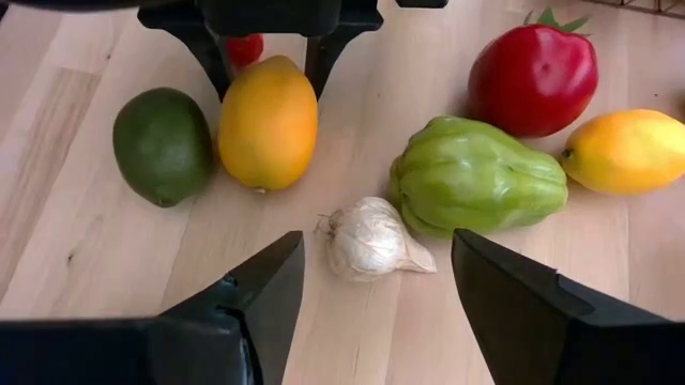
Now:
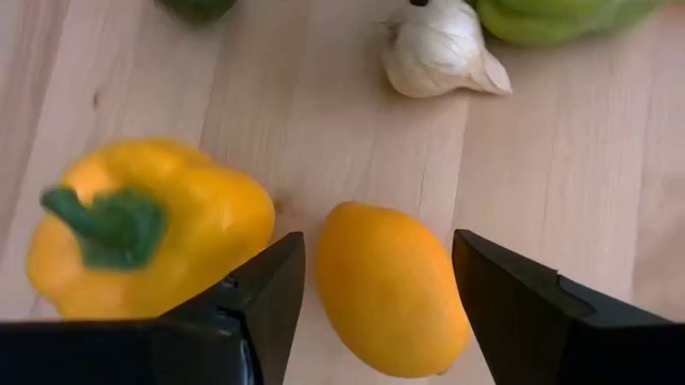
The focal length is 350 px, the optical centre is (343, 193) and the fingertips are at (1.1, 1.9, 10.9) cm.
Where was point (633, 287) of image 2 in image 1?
out of view
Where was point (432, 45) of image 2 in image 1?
[360, 255]
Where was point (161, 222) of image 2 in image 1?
out of view
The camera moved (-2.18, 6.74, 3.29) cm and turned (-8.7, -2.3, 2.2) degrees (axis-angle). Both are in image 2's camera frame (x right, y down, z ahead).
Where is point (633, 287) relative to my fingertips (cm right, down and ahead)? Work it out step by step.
Match in image 1: out of view, so can't triangulate
Depth by eye ≈ 17.5 cm
Right of the camera ≈ 14.7 cm
Down from the camera ≈ 4.8 cm
From the fingertips = (right, down, depth) - fingertips = (14.7, 4.8, 17.5) - (1.1, 1.9, 10.9) = (13.6, 2.9, 6.6) cm
If I closed now, would that point be between the fingertips? no
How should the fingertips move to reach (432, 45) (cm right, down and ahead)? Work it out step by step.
Match in image 1: (360, 255)
Lens distortion: small
With the camera's turn undone = (360, 255) rotated by (8.7, 2.3, -2.2) degrees = (375, 200)
Shift in y = 200 - 45 = 155 px
Pixels from centre = 200 - 193 = 7 px
Depth = (focal length · move down - pixels from centre · move ahead) / shift = (350 · 6.74 - 7 · 3.29) / 155 = (2359 - 23.03) / 155 = 2335.97 / 155 = 15.1 cm
Right of the camera = (x - centre x) · depth / focal length = (432 - 343) · 15.1 / 350 = 3.8 cm
Down from the camera = (y - centre y) · depth / focal length = (45 - 193) · 15.1 / 350 = -6.4 cm
From the fingertips = (right, down, depth) - fingertips = (3.8, -6.4, 15.1) - (1.1, 1.9, 10.9) = (2.7, -8.3, 4.2) cm
If I closed now, would that point be between the fingertips? no
